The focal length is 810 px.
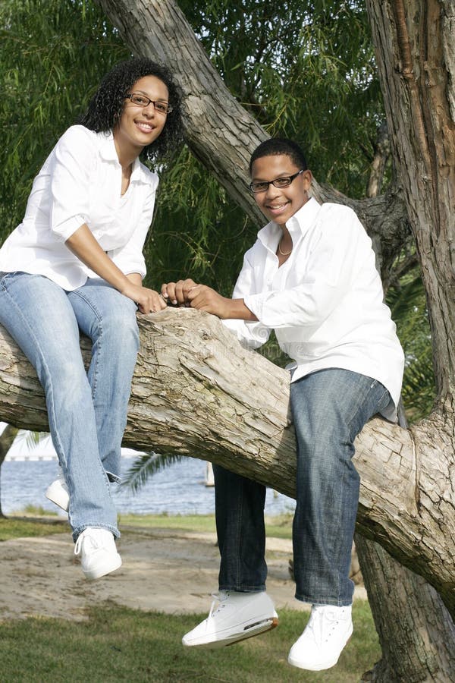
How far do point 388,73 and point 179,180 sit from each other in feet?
9.02

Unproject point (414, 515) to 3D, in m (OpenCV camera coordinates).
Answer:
(0.70, 0.65, 3.02)

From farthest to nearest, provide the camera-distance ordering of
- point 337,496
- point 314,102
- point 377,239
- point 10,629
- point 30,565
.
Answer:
1. point 30,565
2. point 10,629
3. point 314,102
4. point 377,239
5. point 337,496

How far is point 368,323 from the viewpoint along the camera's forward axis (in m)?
2.97

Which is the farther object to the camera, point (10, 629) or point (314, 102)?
point (10, 629)

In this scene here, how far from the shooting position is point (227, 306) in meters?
2.98

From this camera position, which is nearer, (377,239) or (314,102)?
(377,239)

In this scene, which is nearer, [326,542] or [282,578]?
[326,542]

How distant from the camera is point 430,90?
313 cm

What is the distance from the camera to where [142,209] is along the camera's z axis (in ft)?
10.4

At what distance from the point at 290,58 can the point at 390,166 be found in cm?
144

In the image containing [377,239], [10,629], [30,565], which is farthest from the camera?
[30,565]

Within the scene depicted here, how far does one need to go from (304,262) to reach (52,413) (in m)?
1.11

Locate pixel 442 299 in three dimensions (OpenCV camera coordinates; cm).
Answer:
(90, -18, 337)

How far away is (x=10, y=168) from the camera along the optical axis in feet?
19.9

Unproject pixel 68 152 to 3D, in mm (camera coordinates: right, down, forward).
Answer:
(-565, -673, 2865)

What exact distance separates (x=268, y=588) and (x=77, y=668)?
3833 millimetres

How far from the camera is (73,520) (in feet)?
8.25

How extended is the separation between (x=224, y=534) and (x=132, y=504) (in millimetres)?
29785

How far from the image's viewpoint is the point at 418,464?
3.04 m

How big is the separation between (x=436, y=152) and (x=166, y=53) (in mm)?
1842

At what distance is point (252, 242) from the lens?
6.29 meters

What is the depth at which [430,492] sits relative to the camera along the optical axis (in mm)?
3025
